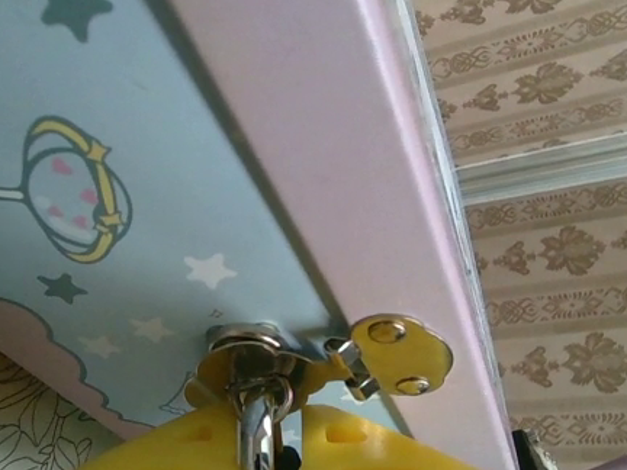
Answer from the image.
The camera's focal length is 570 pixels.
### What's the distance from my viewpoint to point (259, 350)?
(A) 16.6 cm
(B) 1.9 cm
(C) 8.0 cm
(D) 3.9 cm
(C)

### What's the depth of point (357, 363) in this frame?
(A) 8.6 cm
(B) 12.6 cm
(A)

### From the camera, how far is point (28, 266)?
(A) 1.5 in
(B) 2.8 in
(B)

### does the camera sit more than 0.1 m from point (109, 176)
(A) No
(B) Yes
(A)

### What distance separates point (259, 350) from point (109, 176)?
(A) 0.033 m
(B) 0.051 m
(A)

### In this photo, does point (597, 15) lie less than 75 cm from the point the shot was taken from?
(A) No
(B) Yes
(B)

